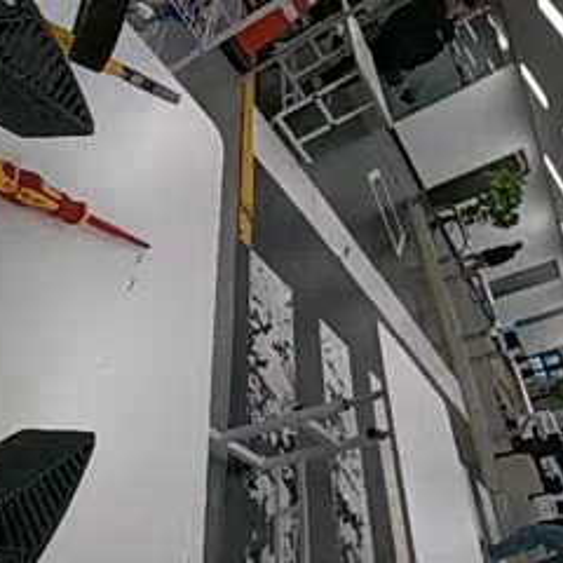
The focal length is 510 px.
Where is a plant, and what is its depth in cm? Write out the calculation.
Pixel: (496, 205)
Edge pixels: (490, 220), (498, 169)
Apparent span = sqrt((498 - 490)^2 + (220 - 169)^2) = 52 px
Physical span ≈ 85.2 cm
Depth = focal length * physical span / apparent span = 510 * 85.2 / 52 = 835.6 cm
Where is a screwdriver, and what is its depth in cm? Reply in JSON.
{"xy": [10, 181], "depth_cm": 41.5}
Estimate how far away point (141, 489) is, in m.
0.452
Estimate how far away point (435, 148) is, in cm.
846.4
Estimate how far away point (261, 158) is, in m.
3.270
